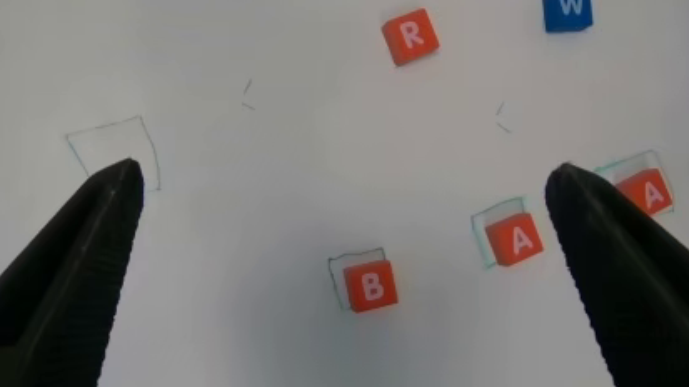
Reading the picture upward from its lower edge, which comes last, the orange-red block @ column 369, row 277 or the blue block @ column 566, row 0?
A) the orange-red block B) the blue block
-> B
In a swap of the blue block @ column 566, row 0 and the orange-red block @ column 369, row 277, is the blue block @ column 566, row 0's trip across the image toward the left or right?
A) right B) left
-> B
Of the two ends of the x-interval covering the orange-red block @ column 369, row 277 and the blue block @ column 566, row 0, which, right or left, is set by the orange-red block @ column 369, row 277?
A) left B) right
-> A
